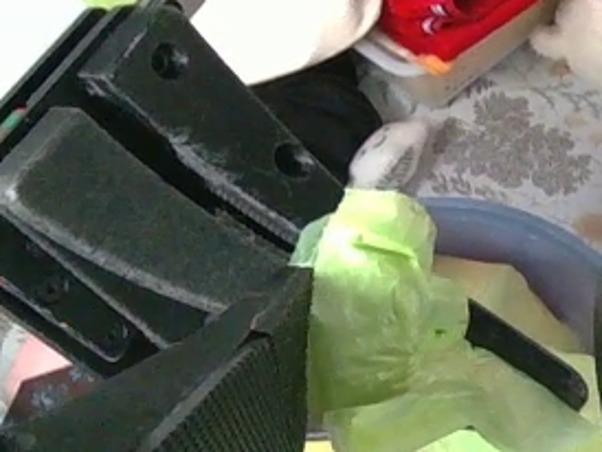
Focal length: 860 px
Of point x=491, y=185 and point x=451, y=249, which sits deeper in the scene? Point x=491, y=185
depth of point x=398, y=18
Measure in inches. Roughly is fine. 29 in
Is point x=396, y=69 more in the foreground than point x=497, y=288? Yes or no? No
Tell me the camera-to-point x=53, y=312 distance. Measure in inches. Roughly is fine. 7 in
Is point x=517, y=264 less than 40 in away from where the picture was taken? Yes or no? Yes
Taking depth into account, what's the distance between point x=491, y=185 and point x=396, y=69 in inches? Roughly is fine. 5 in
